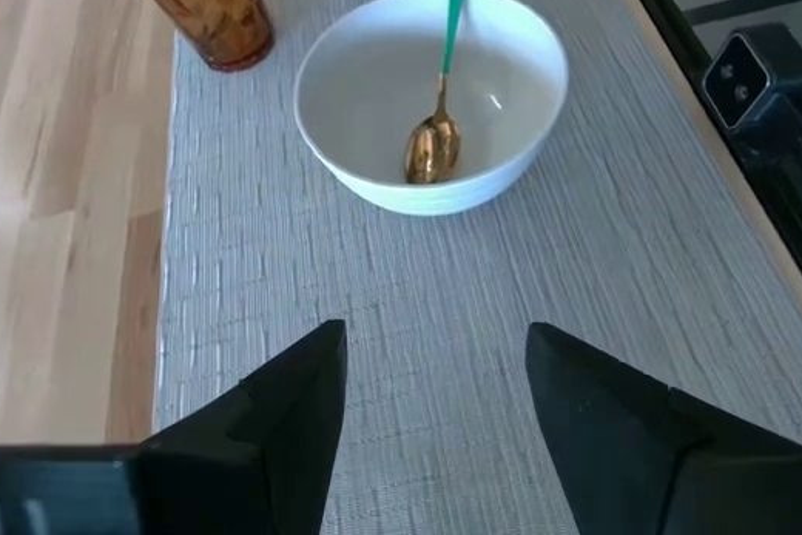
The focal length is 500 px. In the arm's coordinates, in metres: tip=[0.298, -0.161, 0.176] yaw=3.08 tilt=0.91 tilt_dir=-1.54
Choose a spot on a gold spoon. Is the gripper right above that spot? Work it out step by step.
Gold spoon: at (434, 134)
Where the gripper would land: (461, 475)
Offset right in the image ~ -0.003 m
Offset up in the image ~ 0.194 m
Image right, in the arm's axes = (cos(yaw), sin(yaw)) = (cos(3.08), sin(3.08)) = (-0.998, 0.062)
Image up, in the arm's axes = (-sin(yaw), cos(yaw)) = (-0.062, -0.998)
Move = offset right * image right + offset up * image up = -0.003 * (-0.998, 0.062) + 0.194 * (-0.062, -0.998) = (-0.009, -0.194) m
New position = tip + move = (0.298, -0.161) + (-0.009, -0.194) = (0.289, -0.355) m
Distance to move = sqrt((-0.009)**2 + (-0.194)**2) = 0.194 m
Lined up (within 0.02 m)? 0.194 >= 0.02, so no
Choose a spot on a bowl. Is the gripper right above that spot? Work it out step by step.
Bowl: at (432, 94)
Where the gripper would land: (461, 475)
Offset right in the image ~ -0.004 m
Offset up in the image ~ 0.254 m
Image right, in the arm's axes = (cos(yaw), sin(yaw)) = (cos(3.08), sin(3.08)) = (-0.998, 0.062)
Image up, in the arm's axes = (-sin(yaw), cos(yaw)) = (-0.062, -0.998)
Move = offset right * image right + offset up * image up = -0.004 * (-0.998, 0.062) + 0.254 * (-0.062, -0.998) = (-0.012, -0.254) m
New position = tip + move = (0.298, -0.161) + (-0.012, -0.254) = (0.286, -0.415) m
Distance to move = sqrt((-0.012)**2 + (-0.254)**2) = 0.254 m
Lined up (within 0.02 m)? 0.254 >= 0.02, so no
